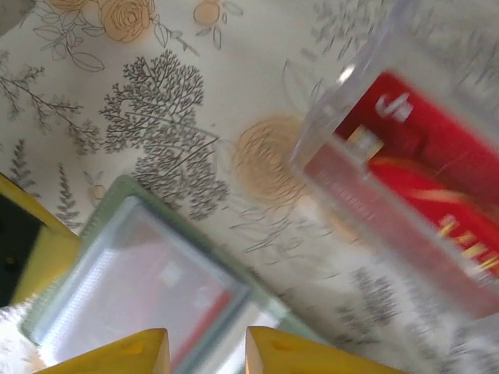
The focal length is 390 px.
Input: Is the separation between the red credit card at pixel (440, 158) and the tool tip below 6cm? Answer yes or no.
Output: no
